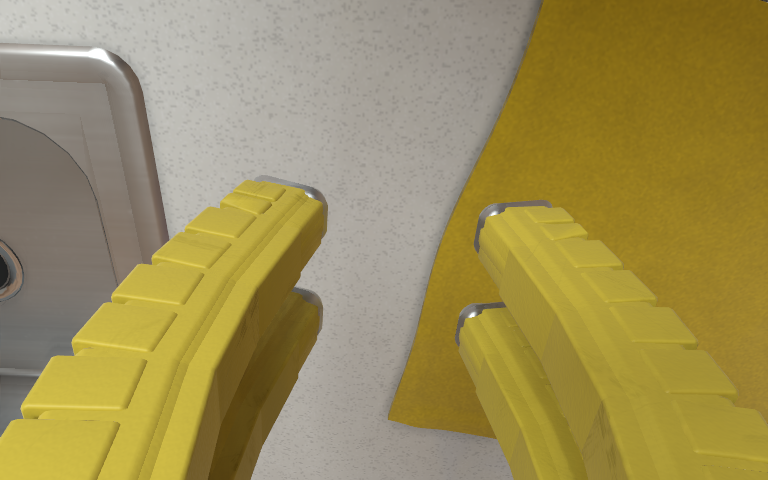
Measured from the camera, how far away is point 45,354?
0.629 metres

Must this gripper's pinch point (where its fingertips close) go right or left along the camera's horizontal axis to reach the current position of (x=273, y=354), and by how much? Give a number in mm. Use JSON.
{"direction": "left", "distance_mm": 28}

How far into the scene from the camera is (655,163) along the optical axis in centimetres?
31.5

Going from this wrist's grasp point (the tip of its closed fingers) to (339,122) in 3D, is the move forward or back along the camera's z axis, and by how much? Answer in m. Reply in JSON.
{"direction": "forward", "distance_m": 0.165}

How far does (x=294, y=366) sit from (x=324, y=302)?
0.237 meters

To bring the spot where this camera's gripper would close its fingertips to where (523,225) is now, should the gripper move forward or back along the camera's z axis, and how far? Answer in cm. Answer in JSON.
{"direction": "back", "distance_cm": 1.8}

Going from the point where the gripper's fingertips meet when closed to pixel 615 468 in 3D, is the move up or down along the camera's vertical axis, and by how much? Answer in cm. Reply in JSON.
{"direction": "down", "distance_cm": 2.2}

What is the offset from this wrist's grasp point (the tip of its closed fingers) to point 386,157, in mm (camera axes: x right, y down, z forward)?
(-2, -55, 174)

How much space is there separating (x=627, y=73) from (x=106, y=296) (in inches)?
20.43

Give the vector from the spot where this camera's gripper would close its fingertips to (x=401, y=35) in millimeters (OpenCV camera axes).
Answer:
(6, -111, 141)

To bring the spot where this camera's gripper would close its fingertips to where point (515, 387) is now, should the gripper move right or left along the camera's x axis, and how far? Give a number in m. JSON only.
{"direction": "right", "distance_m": 0.026}

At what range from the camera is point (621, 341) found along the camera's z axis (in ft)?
0.316

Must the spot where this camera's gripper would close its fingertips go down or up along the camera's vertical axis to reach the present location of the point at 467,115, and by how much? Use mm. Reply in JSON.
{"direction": "up", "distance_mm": 75}

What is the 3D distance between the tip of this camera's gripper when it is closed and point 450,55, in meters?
0.180

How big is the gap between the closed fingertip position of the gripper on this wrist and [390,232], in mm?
199

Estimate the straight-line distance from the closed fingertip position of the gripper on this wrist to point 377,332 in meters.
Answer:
0.244

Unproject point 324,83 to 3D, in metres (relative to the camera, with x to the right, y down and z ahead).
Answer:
(-0.031, -0.081, 0.300)

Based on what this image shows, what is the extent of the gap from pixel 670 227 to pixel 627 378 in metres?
0.278

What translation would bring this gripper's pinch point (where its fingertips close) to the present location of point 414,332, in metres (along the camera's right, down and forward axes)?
(0.017, 0.052, 0.237)

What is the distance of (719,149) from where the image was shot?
0.310 metres
